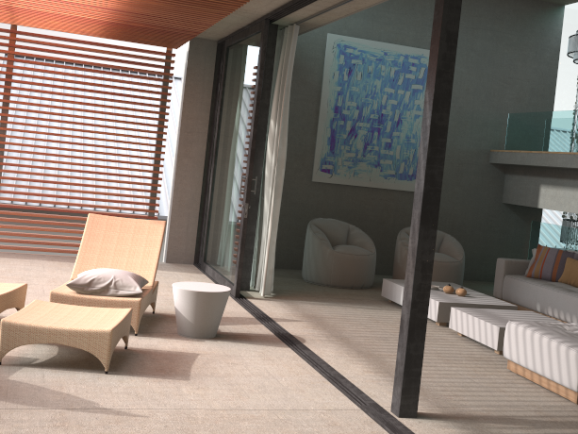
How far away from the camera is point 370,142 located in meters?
11.6

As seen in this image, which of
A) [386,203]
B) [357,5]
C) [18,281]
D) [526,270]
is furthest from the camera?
[386,203]

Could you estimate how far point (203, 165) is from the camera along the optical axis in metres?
11.1

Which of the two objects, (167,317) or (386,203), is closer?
(167,317)

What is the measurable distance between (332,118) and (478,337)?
485 cm

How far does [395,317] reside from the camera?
28.0 ft

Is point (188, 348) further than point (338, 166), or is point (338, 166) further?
point (338, 166)

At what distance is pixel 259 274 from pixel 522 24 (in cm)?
596

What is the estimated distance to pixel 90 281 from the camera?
667cm

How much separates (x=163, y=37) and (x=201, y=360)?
497 cm

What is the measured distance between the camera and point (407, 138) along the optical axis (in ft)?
38.7

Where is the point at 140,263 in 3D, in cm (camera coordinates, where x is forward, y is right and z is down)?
(741, -129, 40)

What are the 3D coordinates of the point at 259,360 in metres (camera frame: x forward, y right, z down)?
(6.23, -0.21, 1.05)

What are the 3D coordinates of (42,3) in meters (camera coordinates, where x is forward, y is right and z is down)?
(8.30, -2.43, -2.11)

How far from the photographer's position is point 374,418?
16.5ft

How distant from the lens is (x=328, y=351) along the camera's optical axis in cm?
667

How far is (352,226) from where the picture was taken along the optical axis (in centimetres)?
1093

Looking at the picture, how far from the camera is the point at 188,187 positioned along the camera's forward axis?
1103 cm

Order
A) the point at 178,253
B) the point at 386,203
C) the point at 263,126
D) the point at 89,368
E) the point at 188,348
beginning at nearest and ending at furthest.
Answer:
the point at 89,368, the point at 188,348, the point at 263,126, the point at 178,253, the point at 386,203

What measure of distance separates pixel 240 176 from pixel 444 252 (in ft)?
10.7

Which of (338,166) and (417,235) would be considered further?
(338,166)

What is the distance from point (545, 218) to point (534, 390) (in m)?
7.14

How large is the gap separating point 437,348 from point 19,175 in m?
9.06
